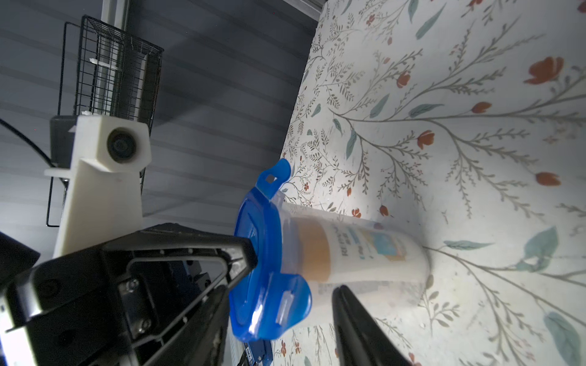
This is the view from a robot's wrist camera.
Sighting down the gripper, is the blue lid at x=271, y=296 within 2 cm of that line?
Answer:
yes
